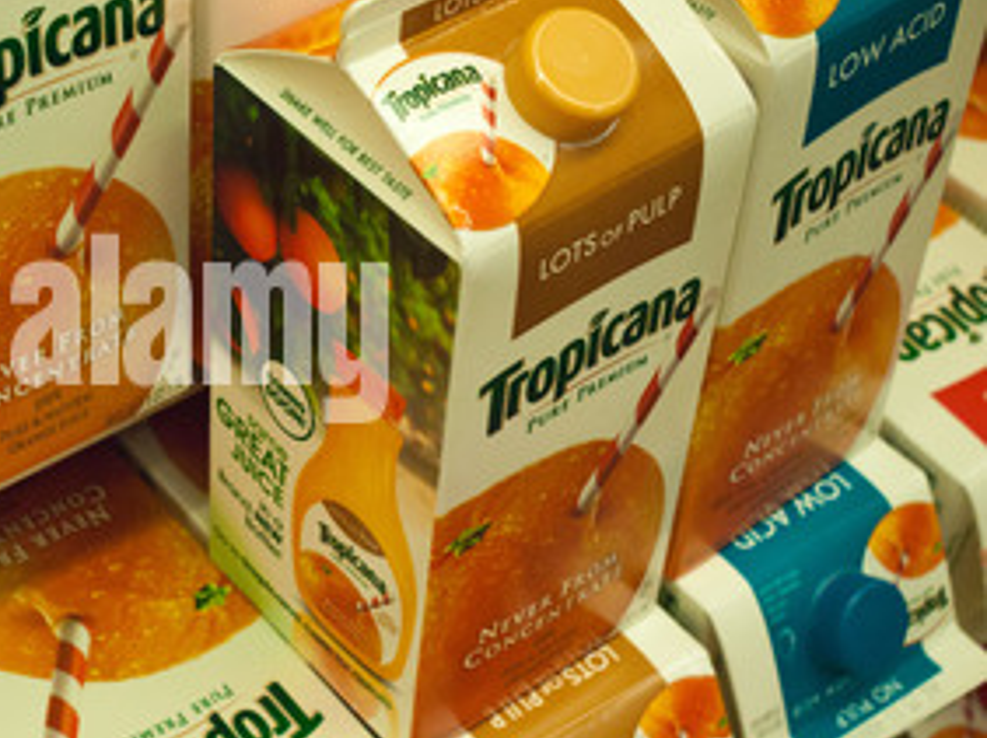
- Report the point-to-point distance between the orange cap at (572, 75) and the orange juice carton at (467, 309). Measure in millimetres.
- 65 mm
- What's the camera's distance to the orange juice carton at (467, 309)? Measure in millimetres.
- 812 mm
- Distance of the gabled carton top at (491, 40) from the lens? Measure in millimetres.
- 833 mm
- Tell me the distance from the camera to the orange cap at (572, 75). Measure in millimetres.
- 819 mm
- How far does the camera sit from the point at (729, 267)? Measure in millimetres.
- 897 mm
